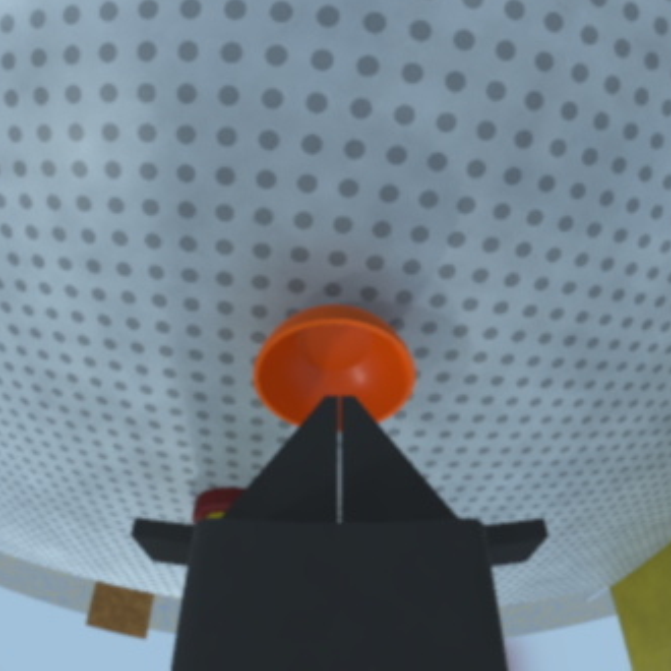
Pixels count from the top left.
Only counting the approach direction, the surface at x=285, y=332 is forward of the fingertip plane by 71 millimetres.
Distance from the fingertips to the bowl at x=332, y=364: 133 millimetres.
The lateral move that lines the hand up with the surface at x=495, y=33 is 67 millimetres right.
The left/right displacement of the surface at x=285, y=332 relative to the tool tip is 26 millimetres left.
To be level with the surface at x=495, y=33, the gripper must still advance 110 millimetres.
